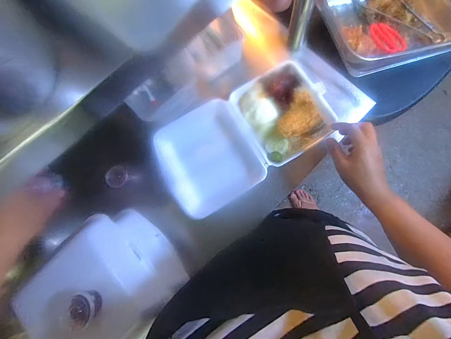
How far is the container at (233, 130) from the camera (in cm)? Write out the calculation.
Opposite edges: (165, 183), (320, 93)
Actual span ≈ 35.5 cm
Apparent span = √((320 − 165)² + (183 − 93)²) = 179 px
Focal length ≈ 230 px
Depth = focal length × actual span ÷ apparent span = 230 × 35.5 ÷ 179 = 45.6 cm
